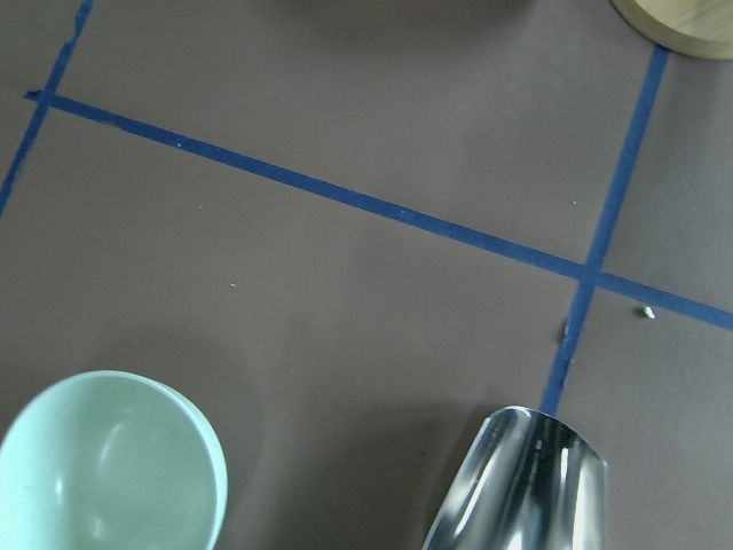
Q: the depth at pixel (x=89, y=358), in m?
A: Around 0.359 m.
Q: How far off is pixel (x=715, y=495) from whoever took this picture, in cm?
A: About 29.7 cm.
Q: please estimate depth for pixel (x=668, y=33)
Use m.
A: It's roughly 0.332 m from the lens.
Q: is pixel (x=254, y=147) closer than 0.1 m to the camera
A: no
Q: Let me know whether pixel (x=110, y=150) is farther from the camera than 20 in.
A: no
